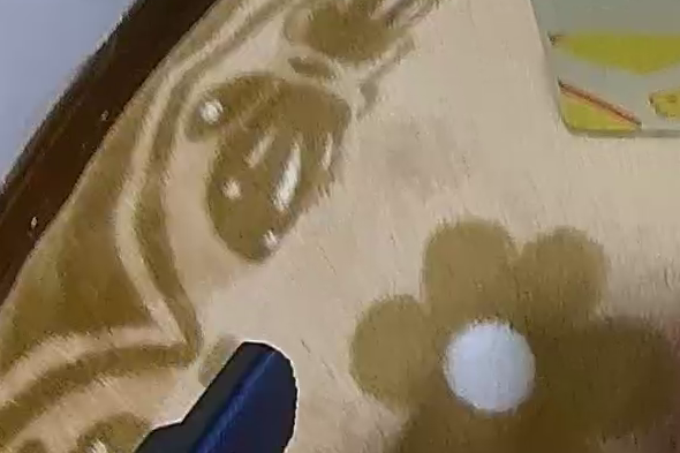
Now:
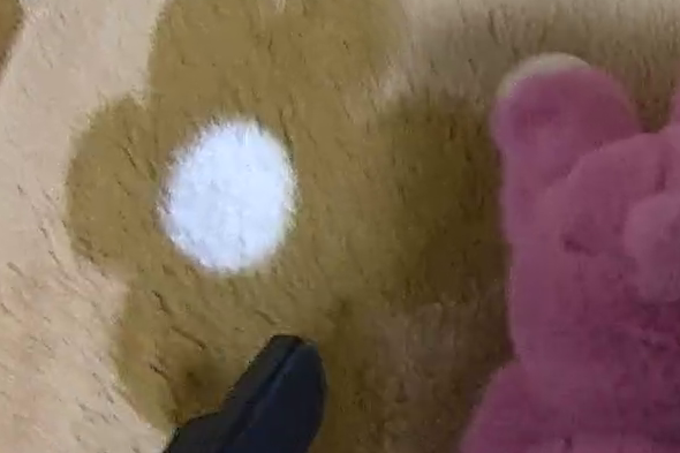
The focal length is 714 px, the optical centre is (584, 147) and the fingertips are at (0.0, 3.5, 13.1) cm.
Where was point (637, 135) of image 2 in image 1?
out of view
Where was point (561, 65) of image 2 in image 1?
out of view
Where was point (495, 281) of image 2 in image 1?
[667, 418]
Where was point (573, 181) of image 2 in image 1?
out of view
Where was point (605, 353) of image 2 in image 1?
out of view
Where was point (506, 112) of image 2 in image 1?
out of view
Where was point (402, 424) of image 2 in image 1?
out of view
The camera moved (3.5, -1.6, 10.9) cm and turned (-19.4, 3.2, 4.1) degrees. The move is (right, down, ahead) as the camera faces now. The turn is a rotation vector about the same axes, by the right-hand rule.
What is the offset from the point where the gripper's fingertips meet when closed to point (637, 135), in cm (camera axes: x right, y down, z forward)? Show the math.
Match in image 1: out of view, so can't triangulate
Estimated depth ≈ 11.3 cm
Right of the camera = (x − centre x) × depth / focal length = (637 − 584) × 11.3 / 714 = 0.8 cm
Down from the camera = (y − centre y) × depth / focal length = (135 − 147) × 11.3 / 714 = -0.2 cm
From the fingertips = (right, down, depth) − fingertips = (0.8, -0.2, 11.3) − (0.0, 3.5, 13.1) = (0.8, -3.7, -1.8) cm
Between the fingers? no
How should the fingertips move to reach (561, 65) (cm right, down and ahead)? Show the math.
Match in image 1: out of view, so can't triangulate
Estimated depth ≈ 13.8 cm
Right of the camera = (x − centre x) × depth / focal length = (561 − 584) × 13.8 / 714 = -0.4 cm
Down from the camera = (y − centre y) × depth / focal length = (65 − 147) × 13.8 / 714 = -1.6 cm
From the fingertips = (right, down, depth) − fingertips = (-0.4, -1.6, 13.8) − (0.0, 3.5, 13.1) = (-0.4, -5.1, 0.7) cm
Between the fingers? no
